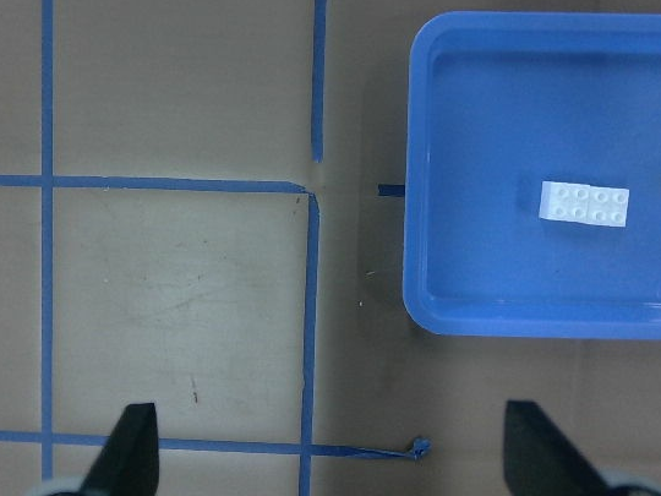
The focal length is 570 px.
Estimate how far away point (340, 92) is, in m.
0.50
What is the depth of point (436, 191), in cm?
49.9
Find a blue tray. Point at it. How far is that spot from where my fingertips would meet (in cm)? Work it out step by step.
Where the fingertips would meet: pixel (333, 408), depth: about 16.0 cm
Blue tray: pixel (524, 98), depth: about 49.1 cm
Forward = object depth - fingertip depth = 49.1 - 16.0 = 33.1 cm
Right of the fingertips: about 19.1 cm
Down from the fingertips: about -14.9 cm
Straight-line distance = sqrt(forward^2 + right^2 + down^2) = sqrt(33.1^2 + 19.1^2 + (-14.9)^2) = 41.0 cm
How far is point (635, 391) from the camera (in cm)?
50.6
